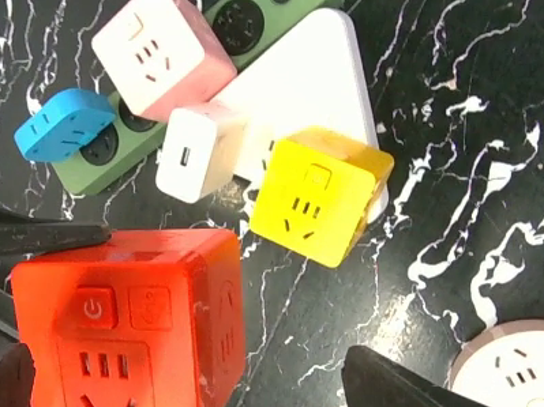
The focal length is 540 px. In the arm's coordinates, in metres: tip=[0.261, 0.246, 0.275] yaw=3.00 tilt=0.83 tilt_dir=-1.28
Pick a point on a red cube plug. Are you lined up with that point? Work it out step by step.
Red cube plug: at (131, 331)
Going straight down, the gripper lands at: (190, 350)
Error right in the image ≈ -0.017 m
Error up in the image ≈ 0.005 m
Image right, in the arm's axes = (cos(yaw), sin(yaw)) = (cos(3.00), sin(3.00)) = (-0.990, 0.141)
Image up, in the arm's axes = (-sin(yaw), cos(yaw)) = (-0.141, -0.990)
Move = error right * image right + error up * image up = -0.017 * (-0.990, 0.141) + 0.005 * (-0.141, -0.990) = (0.016, -0.007) m
New position = tip + move = (0.261, 0.246) + (0.016, -0.007) = (0.277, 0.239) m
Length of the move = sqrt(0.016^2 + (-0.007)^2) = 0.017 m
Lined up (within 0.02 m)? 0.017 < 0.02, so yes
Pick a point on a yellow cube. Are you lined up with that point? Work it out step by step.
Yellow cube: at (326, 176)
Going straight down, the gripper lands at: (190, 350)
Error right in the image ≈ 0.006 m
Error up in the image ≈ 0.056 m
Image right, in the arm's axes = (cos(yaw), sin(yaw)) = (cos(3.00), sin(3.00)) = (-0.990, 0.141)
Image up, in the arm's axes = (-sin(yaw), cos(yaw)) = (-0.141, -0.990)
Move = error right * image right + error up * image up = 0.006 * (-0.990, 0.141) + 0.056 * (-0.141, -0.990) = (-0.014, -0.055) m
New position = tip + move = (0.261, 0.246) + (-0.014, -0.055) = (0.247, 0.191) m
Length of the move = sqrt((-0.014)^2 + (-0.055)^2) = 0.057 m
Lined up (within 0.02 m)? 0.057 >= 0.02, so no
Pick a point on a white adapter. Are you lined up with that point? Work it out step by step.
White adapter: at (205, 134)
Going straight down, the gripper lands at: (190, 350)
Error right in the image ≈ -0.066 m, ignoring height (the point only appears right of the landing spot because of the viewpoint)
Error up in the image ≈ 0.083 m
Image right, in the arm's axes = (cos(yaw), sin(yaw)) = (cos(3.00), sin(3.00)) = (-0.990, 0.141)
Image up, in the arm's axes = (-sin(yaw), cos(yaw)) = (-0.141, -0.990)
Move = error right * image right + error up * image up = -0.066 * (-0.990, 0.141) + 0.083 * (-0.141, -0.990) = (0.054, -0.091) m
New position = tip + move = (0.261, 0.246) + (0.054, -0.091) = (0.315, 0.155) m
Length of the move = sqrt(0.054^2 + (-0.091)^2) = 0.106 m
Lined up (within 0.02 m)? 0.106 >= 0.02, so no
